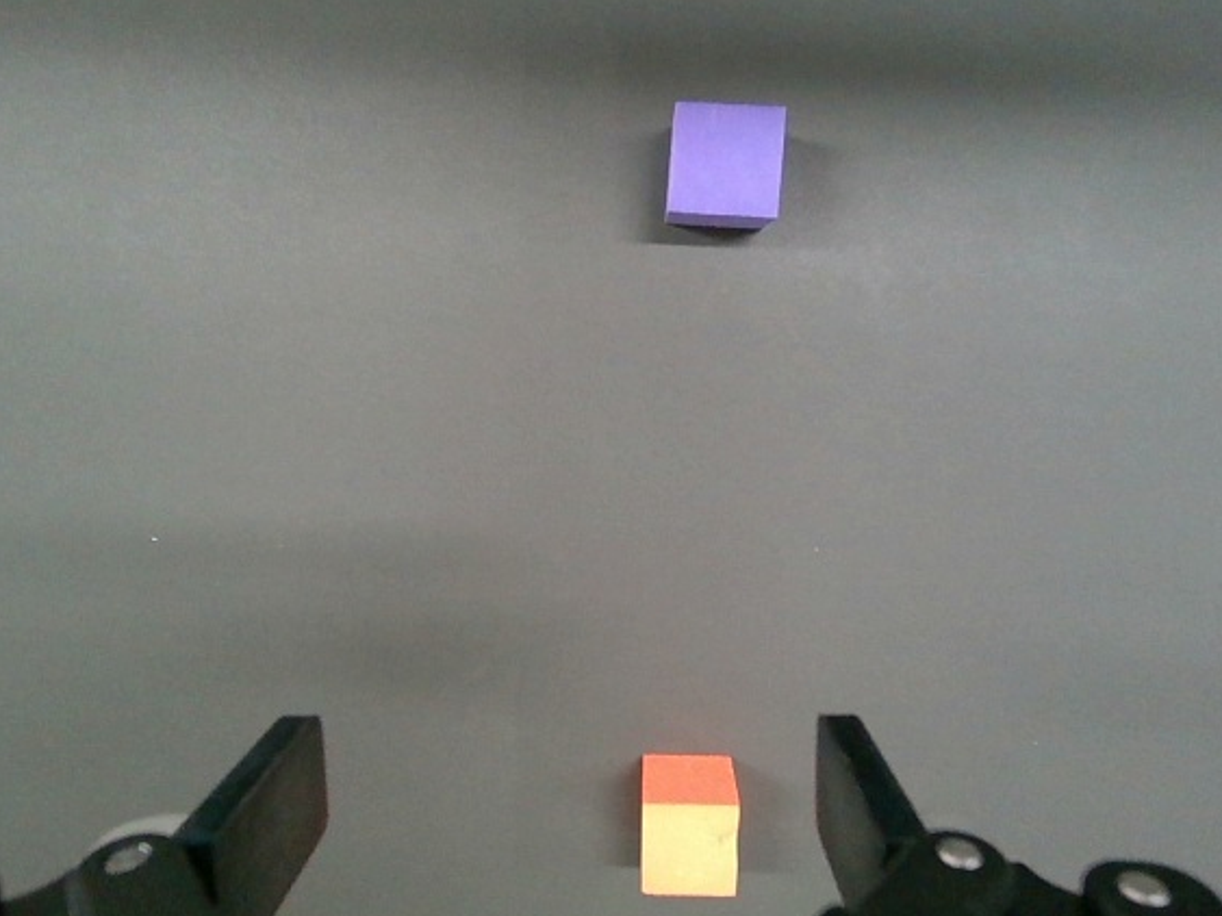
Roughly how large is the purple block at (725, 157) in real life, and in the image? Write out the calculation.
Real size ≈ 6.5 cm
Opposite edges: (721, 225), (730, 104)
Size in the image = √((730 − 721)² + (225 − 104)²) = 121 px
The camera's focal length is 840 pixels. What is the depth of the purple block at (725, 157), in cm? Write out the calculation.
Distance = focal length × real size / size in the image = 840 × 6.5 / 121 = 45.1 cm
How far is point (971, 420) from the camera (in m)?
0.534
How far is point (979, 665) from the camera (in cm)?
55.6
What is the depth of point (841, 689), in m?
0.563
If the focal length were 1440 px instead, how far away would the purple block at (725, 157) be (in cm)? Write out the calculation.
Distance = focal length × real size / size in the image = 1440 × 6.5 / 121 = 77.4 cm
